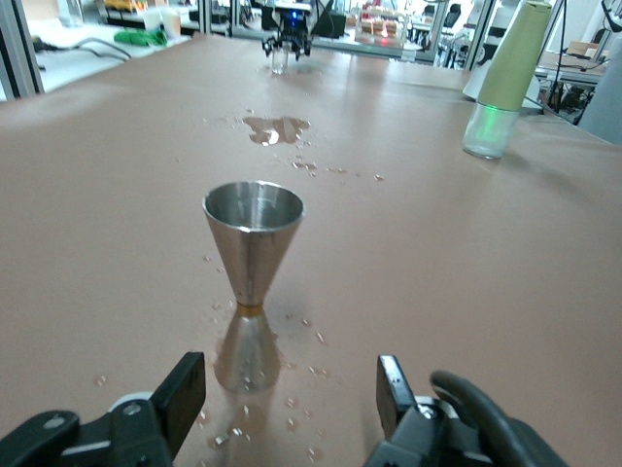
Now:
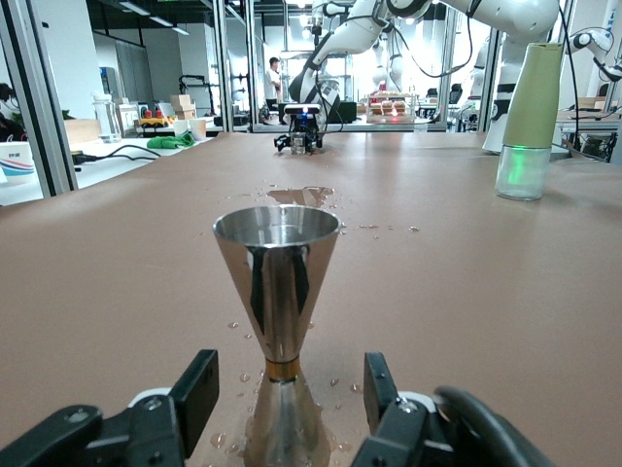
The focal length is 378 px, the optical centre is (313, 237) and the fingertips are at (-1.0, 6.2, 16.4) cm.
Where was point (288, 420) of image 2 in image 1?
[250, 347]
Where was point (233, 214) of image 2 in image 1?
[218, 189]
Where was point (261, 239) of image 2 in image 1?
[241, 211]
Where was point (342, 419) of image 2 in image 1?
[292, 345]
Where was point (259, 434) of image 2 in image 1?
[227, 353]
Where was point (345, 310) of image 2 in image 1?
[305, 253]
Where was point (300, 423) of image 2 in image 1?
[259, 348]
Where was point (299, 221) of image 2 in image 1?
[274, 197]
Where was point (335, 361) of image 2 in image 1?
[292, 298]
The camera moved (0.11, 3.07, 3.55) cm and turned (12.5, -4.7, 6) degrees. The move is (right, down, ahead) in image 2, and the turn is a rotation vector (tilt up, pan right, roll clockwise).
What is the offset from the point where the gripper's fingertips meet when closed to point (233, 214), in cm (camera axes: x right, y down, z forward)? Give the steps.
In image 1: (218, 189)
Lens distortion: small
Corrected for the turn = (218, 189) rotated by (-12.5, 4.7, -6) degrees = (250, 280)
Disparity in y = 280 - 214 = 66 px
Pixels from centre = 280 - 237 = 43 px
Depth = (focal length * move down - pixels from centre * move ahead) / disparity = (378 * 3.07 - 43 * 3.55) / 66 = (1160.46 - 152.65) / 66 = 1007.81 / 66 = 15.3 cm
Right of the camera = (x - centre x) * depth / focal length = (233 - 313) * 15.3 / 378 = -3.2 cm
Down from the camera = (y - centre y) * depth / focal length = (214 - 237) * 15.3 / 378 = -0.9 cm
From the fingertips = (right, down, depth) - fingertips = (-3.2, -0.9, 15.3) - (-1.0, 6.2, 16.4) = (-2.2, -7.1, -1.1) cm
Between the fingers? no
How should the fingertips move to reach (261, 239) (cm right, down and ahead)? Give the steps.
In image 1: (241, 211)
Lens distortion: small
Corrected for the turn = (241, 211) rotated by (-12.5, 4.7, -6) degrees = (274, 300)
Disparity in y = 300 - 239 = 61 px
Pixels from centre = 300 - 237 = 63 px
Depth = (focal length * move down - pixels from centre * move ahead) / disparity = (378 * 3.07 - 63 * 3.55) / 61 = (1160.46 - 223.65) / 61 = 936.81 / 61 = 15.4 cm
Right of the camera = (x - centre x) * depth / focal length = (261 - 313) * 15.4 / 378 = -2.1 cm
Down from the camera = (y - centre y) * depth / focal length = (239 - 237) * 15.4 / 378 = 0.1 cm
From the fingertips = (right, down, depth) - fingertips = (-2.1, 0.1, 15.4) - (-1.0, 6.2, 16.4) = (-1.1, -6.1, -1.0) cm
Between the fingers? no
